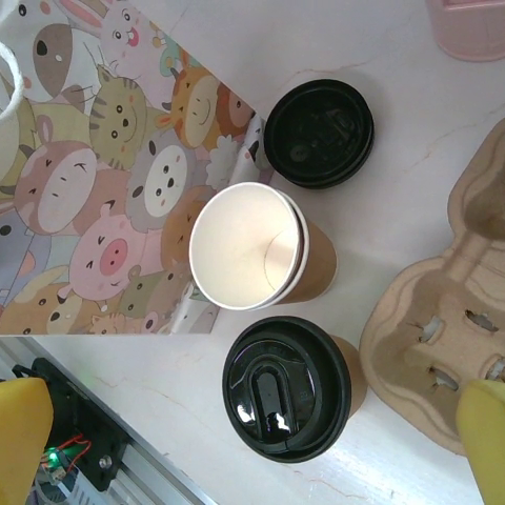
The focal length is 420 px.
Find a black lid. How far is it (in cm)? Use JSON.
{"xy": [286, 379], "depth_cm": 24.5}
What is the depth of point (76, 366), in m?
0.514
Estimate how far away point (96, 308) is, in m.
0.283
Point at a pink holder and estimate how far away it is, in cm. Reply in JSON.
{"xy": [473, 31], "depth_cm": 28.2}
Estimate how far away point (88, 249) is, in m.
0.256
